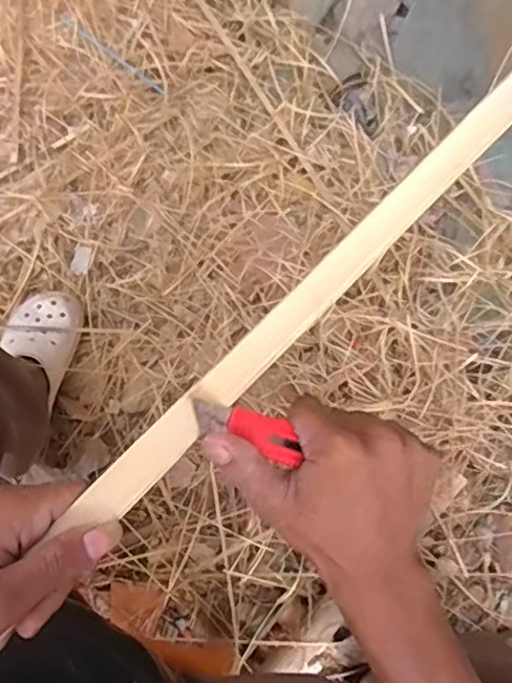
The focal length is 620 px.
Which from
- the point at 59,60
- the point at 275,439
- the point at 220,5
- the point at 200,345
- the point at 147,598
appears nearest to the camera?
the point at 275,439

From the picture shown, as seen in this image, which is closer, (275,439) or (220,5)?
(275,439)

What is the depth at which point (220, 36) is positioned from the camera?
1.045m

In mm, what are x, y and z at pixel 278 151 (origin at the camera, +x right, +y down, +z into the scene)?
(29, -280, 977)

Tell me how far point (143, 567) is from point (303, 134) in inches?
26.97

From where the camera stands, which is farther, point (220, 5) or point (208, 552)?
point (220, 5)

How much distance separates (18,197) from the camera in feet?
3.102

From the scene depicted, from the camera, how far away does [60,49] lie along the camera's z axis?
98.7cm

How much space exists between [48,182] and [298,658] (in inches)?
30.30

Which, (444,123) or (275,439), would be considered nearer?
(275,439)

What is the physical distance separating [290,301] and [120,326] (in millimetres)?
614

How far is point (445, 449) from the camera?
838 millimetres

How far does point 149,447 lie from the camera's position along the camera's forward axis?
304mm

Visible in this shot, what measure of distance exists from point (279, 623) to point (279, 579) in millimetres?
57

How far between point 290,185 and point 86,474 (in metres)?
0.520

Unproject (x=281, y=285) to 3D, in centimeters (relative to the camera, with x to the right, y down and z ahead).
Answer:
(3.4, -7.7, 92.9)

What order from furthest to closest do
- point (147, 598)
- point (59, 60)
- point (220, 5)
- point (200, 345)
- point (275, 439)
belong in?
point (220, 5)
point (59, 60)
point (200, 345)
point (147, 598)
point (275, 439)

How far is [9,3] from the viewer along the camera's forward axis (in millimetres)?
1005

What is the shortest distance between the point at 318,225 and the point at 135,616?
2.034 ft

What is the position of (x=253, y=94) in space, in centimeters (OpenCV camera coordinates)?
(-0.9, -37.5, 101.2)

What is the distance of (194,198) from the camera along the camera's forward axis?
3.127ft

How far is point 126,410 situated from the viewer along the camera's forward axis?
2.887 ft

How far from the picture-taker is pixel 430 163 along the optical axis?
0.359 meters
